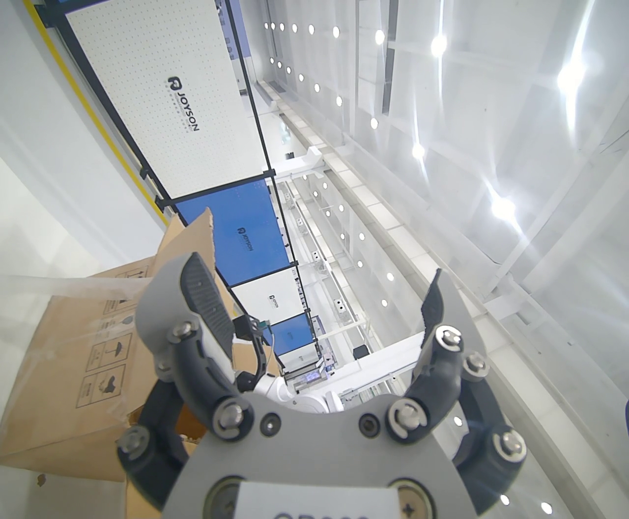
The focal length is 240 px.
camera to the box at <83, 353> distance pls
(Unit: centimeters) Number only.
25
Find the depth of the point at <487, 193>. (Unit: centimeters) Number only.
417
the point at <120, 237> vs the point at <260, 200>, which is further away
point at <260, 200>
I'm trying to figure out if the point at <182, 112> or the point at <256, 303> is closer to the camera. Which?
point at <182, 112>
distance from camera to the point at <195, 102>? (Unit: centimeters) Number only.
187
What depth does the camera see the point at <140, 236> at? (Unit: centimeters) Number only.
180
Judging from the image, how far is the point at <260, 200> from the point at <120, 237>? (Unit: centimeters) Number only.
144
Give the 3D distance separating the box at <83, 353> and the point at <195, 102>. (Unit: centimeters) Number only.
228
